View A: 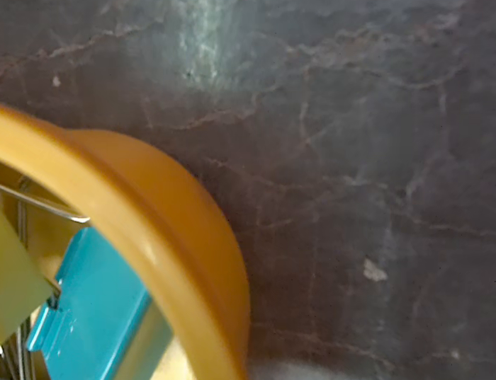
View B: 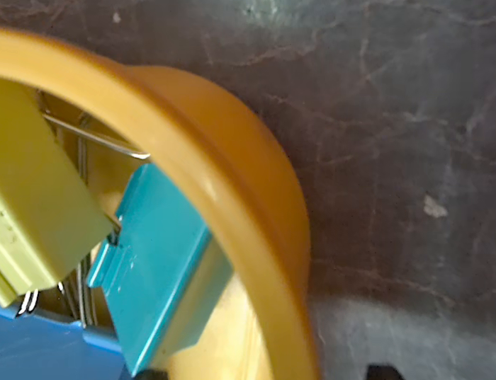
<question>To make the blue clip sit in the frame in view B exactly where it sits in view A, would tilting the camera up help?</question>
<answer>yes</answer>
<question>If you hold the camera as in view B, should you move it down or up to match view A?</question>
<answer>up</answer>
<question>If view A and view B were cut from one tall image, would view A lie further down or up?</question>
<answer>up</answer>
